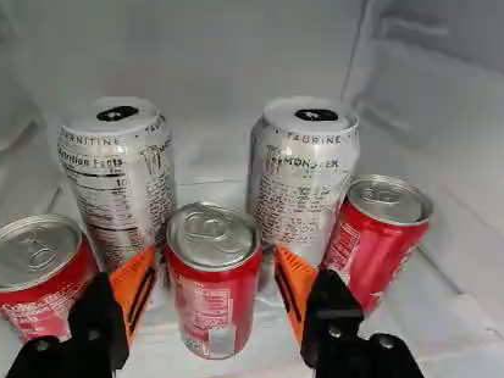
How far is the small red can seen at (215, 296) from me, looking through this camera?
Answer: In this image, the depth of the small red can seen at (215, 296) is roughly 16.2 cm.
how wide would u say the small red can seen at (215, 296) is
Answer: A gripper closing on the small red can seen at (215, 296) needs an opening of about 5.0 cm.
